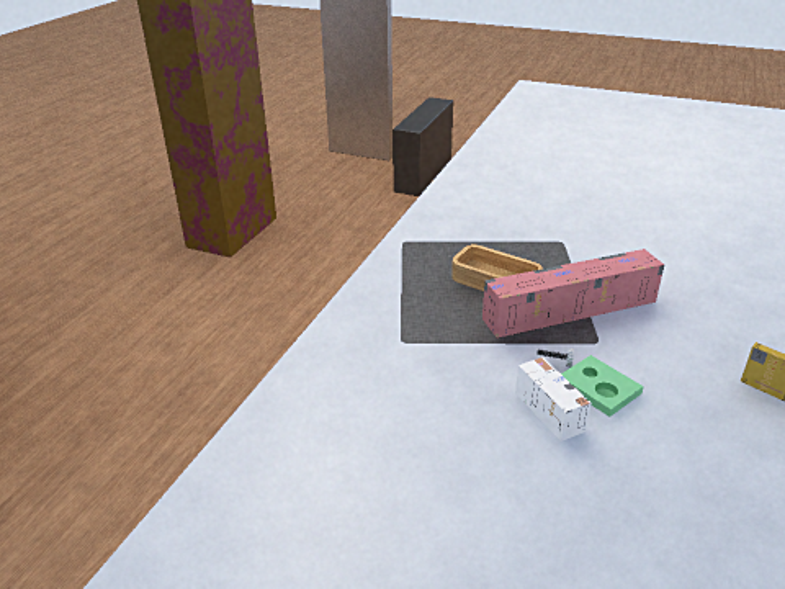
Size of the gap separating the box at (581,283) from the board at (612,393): 9 centimeters
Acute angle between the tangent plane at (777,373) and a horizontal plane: 90°
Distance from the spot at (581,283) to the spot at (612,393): 17 centimeters
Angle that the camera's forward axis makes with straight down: 56°
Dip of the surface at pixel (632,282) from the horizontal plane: 90°
